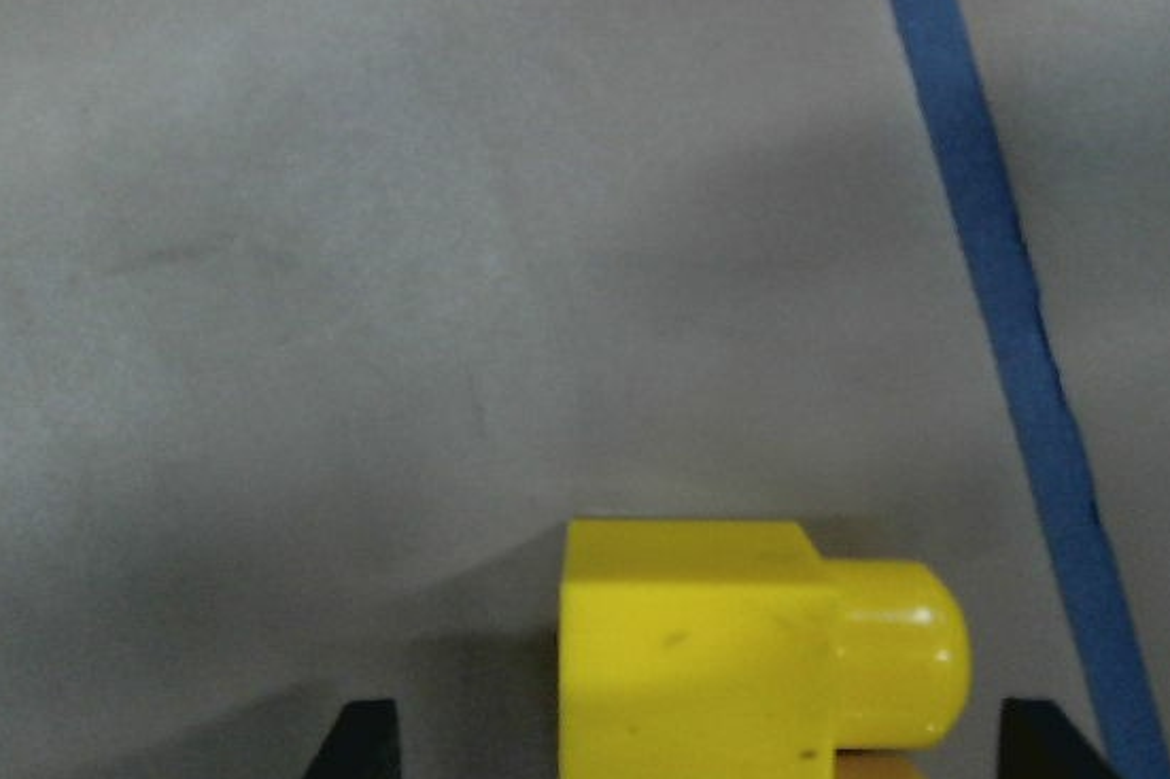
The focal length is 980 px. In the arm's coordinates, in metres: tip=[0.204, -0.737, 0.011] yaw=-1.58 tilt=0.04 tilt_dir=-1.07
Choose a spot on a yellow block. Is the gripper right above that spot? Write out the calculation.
Yellow block: at (723, 699)
Where the gripper would land: (706, 713)
Error right in the picture ≈ -0.001 m
Error up in the picture ≈ 0.014 m
Picture right, in the arm's axes = (cos(yaw), sin(yaw)) = (cos(-1.58), sin(-1.58)) = (-0.009, -1.000)
Picture up, in the arm's axes = (-sin(yaw), cos(yaw)) = (1.000, -0.009)
Move = error right * picture right + error up * picture up = -0.001 * (-0.009, -1.000) + 0.014 * (1.000, -0.009) = (0.014, 0.001) m
New position = tip + move = (0.204, -0.737) + (0.014, 0.001) = (0.218, -0.736) m
Distance to move = sqrt(0.014^2 + 0.001^2) = 0.014 m
Lined up (within 0.02 m)? 0.014 < 0.02, so yes
